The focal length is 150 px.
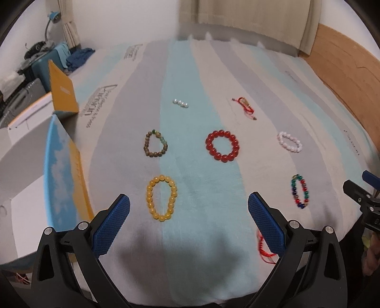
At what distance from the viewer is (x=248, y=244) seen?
18.5 centimetres

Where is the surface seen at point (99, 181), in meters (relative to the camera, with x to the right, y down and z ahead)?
(-0.166, 0.048, 0.234)

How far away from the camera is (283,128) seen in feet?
1.113

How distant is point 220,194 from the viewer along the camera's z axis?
23.5cm

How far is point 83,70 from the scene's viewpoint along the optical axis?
626mm

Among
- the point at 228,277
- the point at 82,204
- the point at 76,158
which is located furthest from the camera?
the point at 76,158

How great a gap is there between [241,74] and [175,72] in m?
0.301

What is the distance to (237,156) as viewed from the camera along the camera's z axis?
0.280m

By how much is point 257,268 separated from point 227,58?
35.23 inches

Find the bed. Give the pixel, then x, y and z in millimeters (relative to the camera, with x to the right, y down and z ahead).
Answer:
(204, 78), at (58, -294, 498)

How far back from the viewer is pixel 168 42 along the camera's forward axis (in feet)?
2.620

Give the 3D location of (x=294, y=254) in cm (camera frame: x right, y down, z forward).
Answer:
(4.7, 4.4, 4.1)

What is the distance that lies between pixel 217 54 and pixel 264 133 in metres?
0.661

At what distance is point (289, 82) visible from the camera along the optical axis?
0.593 m

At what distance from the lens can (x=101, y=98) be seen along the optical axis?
409 millimetres

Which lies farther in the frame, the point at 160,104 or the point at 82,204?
the point at 160,104

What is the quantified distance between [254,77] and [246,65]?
6.26 inches

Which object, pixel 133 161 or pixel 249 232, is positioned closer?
pixel 249 232
